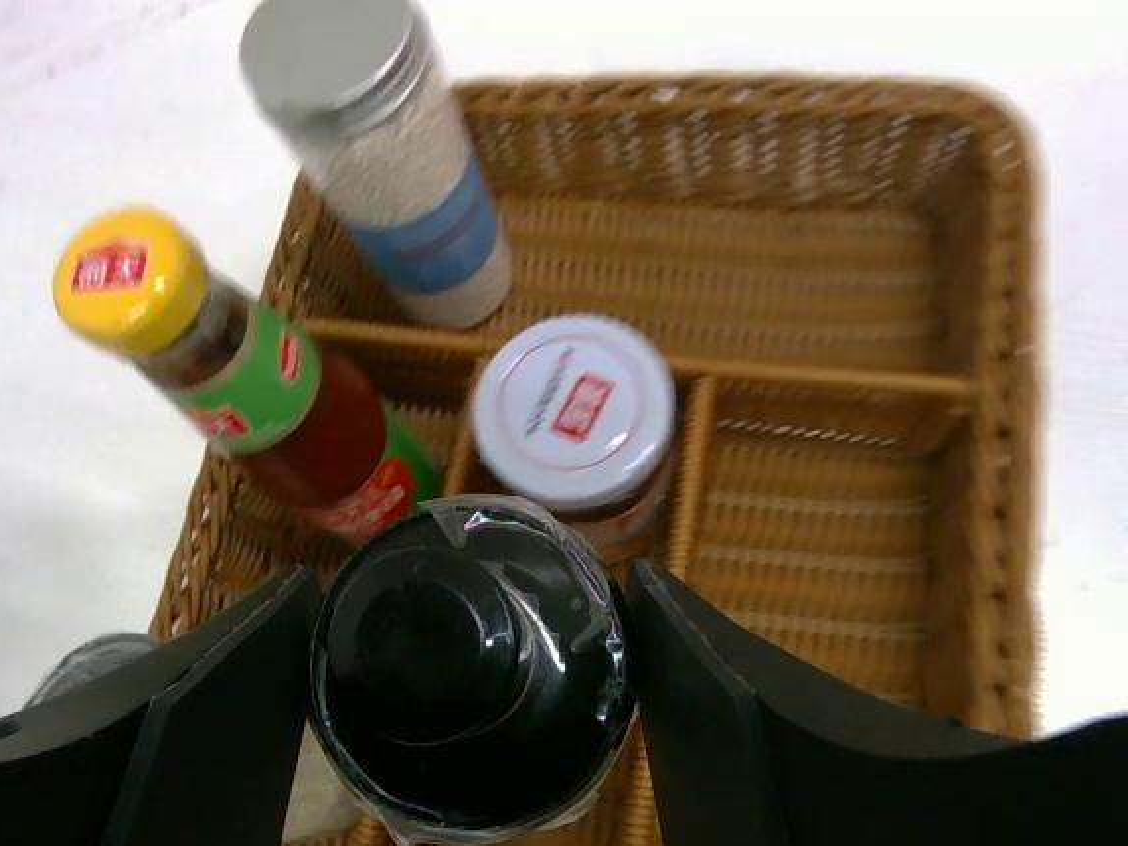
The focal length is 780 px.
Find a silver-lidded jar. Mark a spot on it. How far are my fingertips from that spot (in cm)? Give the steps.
Where the fingertips would meet: at (473, 582), depth: about 14.9 cm
Silver-lidded jar: at (344, 74), depth: about 23.1 cm
Ahead = object depth - fingertip depth = 23.1 - 14.9 = 8.2 cm
Right of the fingertips: about -4.1 cm
Down from the fingertips: about -14.1 cm
Distance = sqrt(ahead^2 + right^2 + down^2) = sqrt(8.2^2 + (-4.1)^2 + (-14.1)^2) = 16.8 cm
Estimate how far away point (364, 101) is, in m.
0.232
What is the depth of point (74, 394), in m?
0.421
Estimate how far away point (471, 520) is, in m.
0.123
